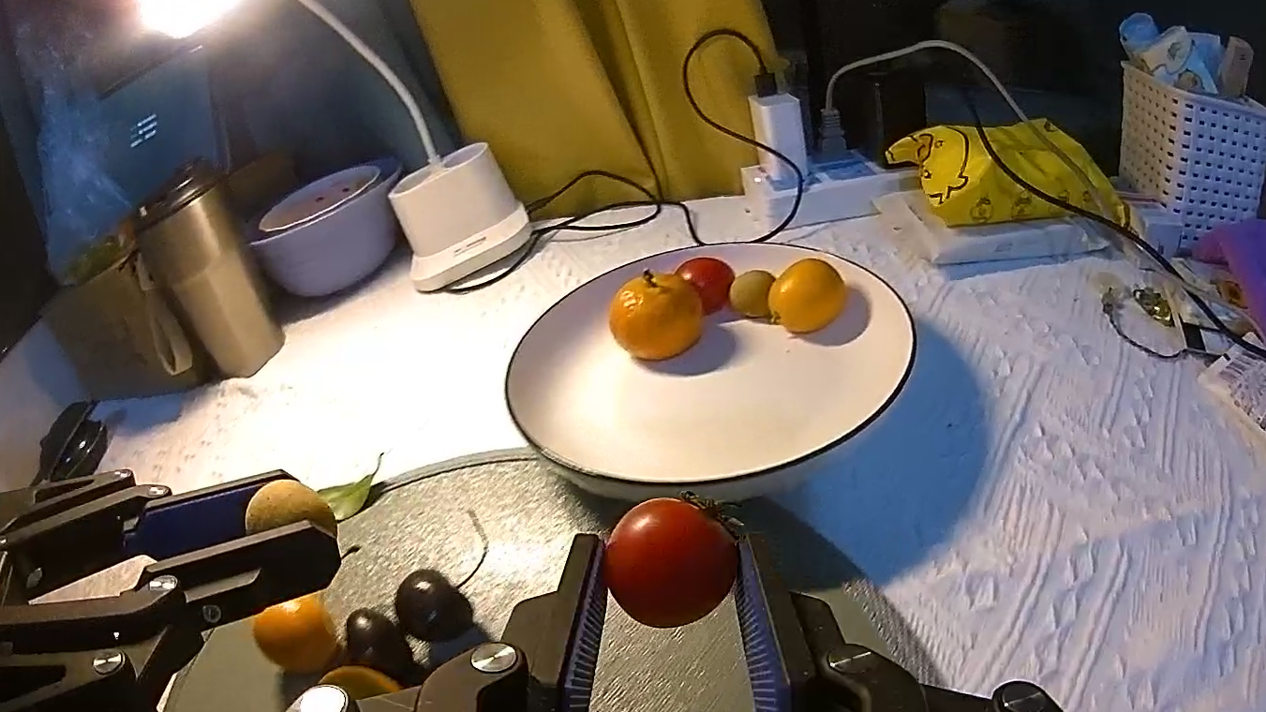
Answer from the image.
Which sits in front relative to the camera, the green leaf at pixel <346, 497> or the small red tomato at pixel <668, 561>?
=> The small red tomato.
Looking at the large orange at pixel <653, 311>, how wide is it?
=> Around 4.3 centimetres.
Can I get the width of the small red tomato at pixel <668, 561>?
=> Around 2.7 centimetres.
